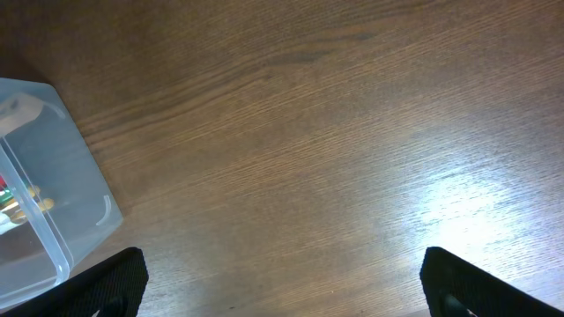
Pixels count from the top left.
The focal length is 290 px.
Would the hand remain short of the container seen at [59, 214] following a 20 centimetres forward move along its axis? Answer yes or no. no
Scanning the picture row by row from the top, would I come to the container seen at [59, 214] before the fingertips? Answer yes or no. Yes.
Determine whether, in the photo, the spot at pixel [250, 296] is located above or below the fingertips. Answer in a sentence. In the photo, the spot at pixel [250, 296] is below the fingertips.
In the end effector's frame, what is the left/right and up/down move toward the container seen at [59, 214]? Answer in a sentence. Go 18.2 centimetres left and 6.9 centimetres down.
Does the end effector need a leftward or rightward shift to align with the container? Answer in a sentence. That's left.
